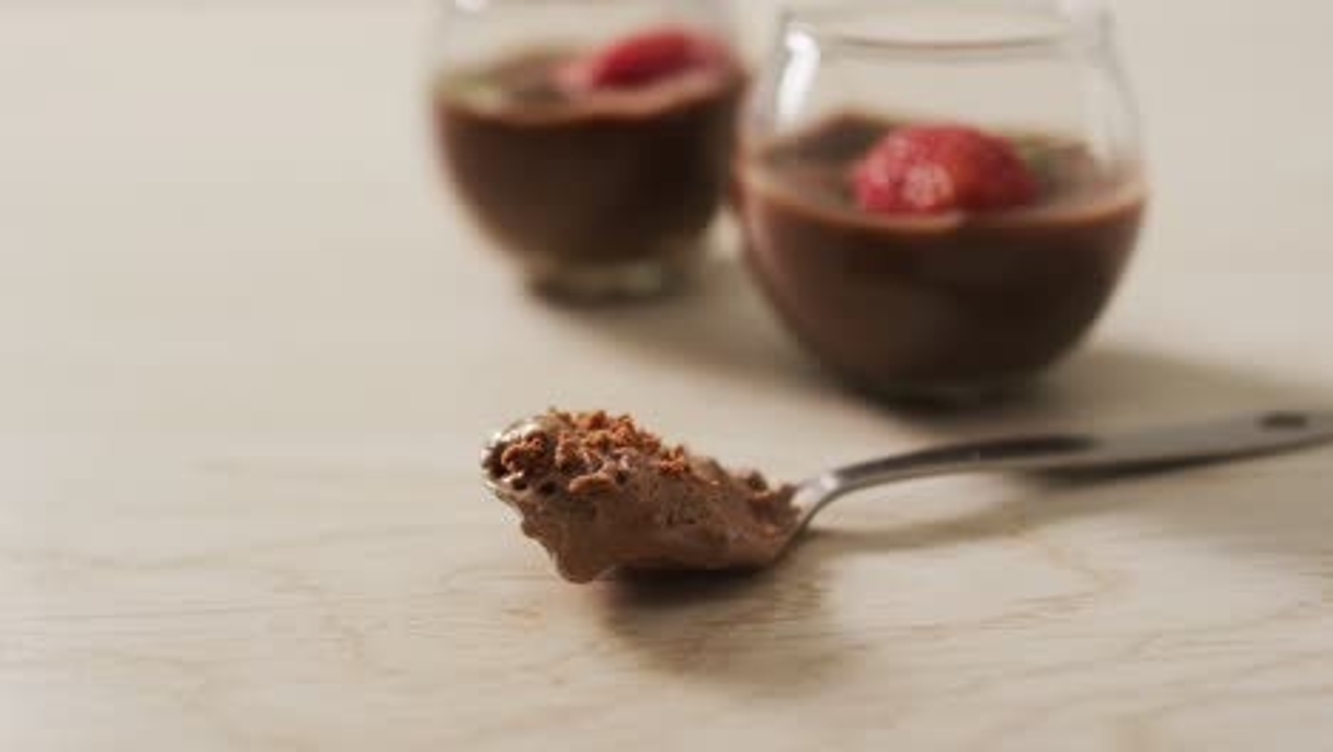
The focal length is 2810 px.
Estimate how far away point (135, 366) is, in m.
0.530
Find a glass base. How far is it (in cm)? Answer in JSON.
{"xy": [949, 394], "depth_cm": 50.7}
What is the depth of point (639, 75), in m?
0.550
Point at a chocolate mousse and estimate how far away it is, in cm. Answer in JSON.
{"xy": [935, 249], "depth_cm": 48.4}
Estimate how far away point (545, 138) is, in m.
0.542
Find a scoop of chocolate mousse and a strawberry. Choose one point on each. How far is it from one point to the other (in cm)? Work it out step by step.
Scoop of chocolate mousse: pixel (633, 499), depth ≈ 42.8 cm
Strawberry: pixel (941, 172), depth ≈ 48.1 cm
Offset across the image ≈ 7.5 cm
Depth offset = 48.1 − 42.8 = 5.3 cm
Distance = √(offset across the image² + depth offset²) = √(7.5² + 5.3²) = 9.2 cm
